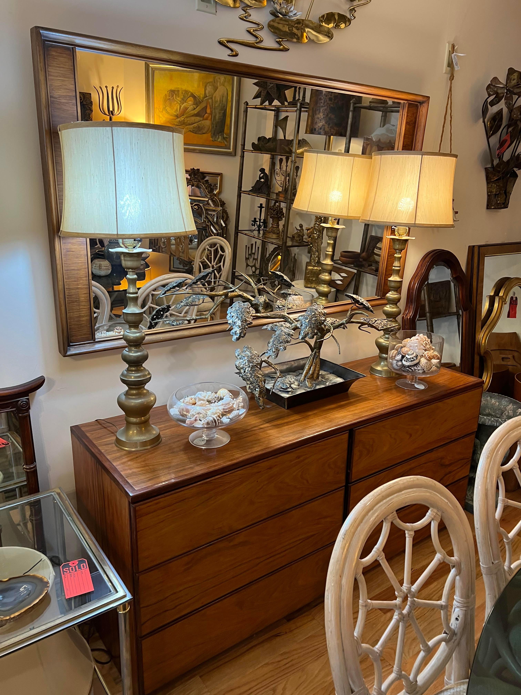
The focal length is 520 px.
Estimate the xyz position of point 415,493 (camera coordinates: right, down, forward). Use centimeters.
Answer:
(29, 27, 97)

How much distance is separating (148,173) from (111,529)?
91 centimetres

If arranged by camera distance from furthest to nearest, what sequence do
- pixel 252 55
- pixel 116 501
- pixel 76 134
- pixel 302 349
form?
pixel 302 349
pixel 252 55
pixel 116 501
pixel 76 134

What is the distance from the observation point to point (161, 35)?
1.43 m

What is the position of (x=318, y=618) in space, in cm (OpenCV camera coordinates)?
(20, 94, 180)

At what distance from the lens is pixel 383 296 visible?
226 centimetres

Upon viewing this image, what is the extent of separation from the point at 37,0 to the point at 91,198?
532 mm

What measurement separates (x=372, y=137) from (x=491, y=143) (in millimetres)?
925

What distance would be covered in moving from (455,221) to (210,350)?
1.49 meters

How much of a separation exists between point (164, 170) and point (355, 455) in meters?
1.07

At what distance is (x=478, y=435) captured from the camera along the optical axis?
241 centimetres

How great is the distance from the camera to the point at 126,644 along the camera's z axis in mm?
1209

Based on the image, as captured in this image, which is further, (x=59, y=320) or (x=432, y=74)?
(x=432, y=74)

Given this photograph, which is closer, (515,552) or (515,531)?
(515,531)

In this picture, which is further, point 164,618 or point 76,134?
point 164,618

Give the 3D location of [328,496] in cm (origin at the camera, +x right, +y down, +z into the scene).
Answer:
(22, 49, 169)

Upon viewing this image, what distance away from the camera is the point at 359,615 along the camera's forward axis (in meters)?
0.91

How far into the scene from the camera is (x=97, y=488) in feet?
4.67

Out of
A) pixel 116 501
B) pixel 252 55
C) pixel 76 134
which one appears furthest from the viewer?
pixel 252 55

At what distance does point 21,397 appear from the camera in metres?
1.41

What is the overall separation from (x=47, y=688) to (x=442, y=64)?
252 centimetres

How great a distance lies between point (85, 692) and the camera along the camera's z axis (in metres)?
1.27

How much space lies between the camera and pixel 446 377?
2092mm
